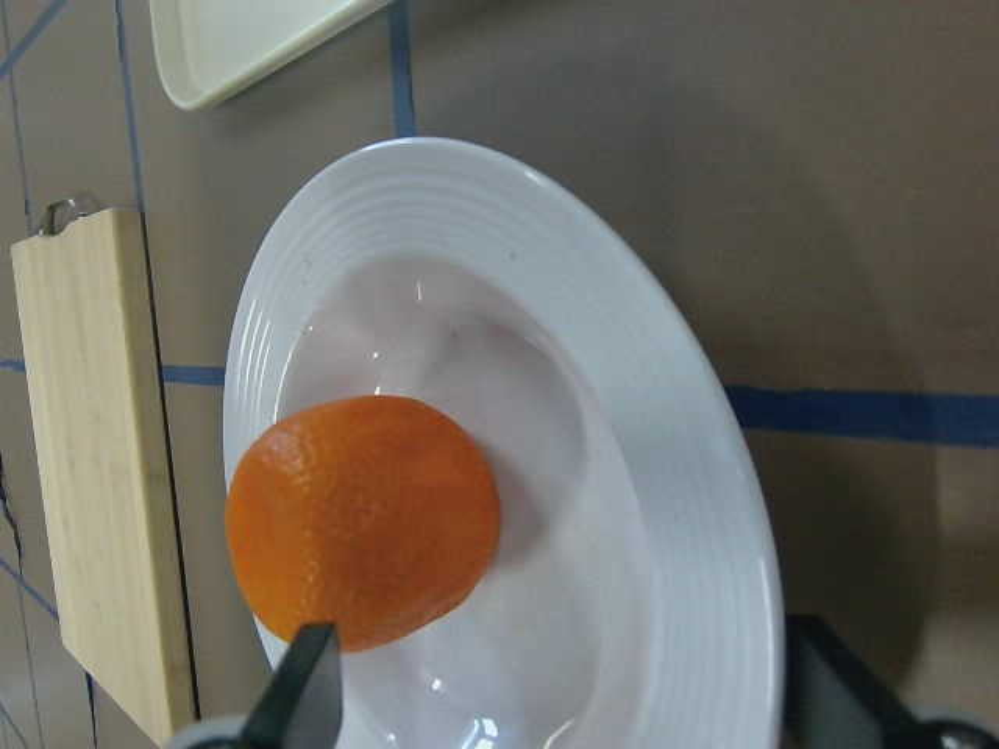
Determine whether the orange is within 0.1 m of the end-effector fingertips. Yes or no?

yes

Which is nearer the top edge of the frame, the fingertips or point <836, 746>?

the fingertips

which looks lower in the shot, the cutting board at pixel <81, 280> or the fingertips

the fingertips

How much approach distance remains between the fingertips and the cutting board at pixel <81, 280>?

around 0.302 m

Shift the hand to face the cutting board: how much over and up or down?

left by 0.277 m, up by 0.090 m

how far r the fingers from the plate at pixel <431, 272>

around 0.103 m

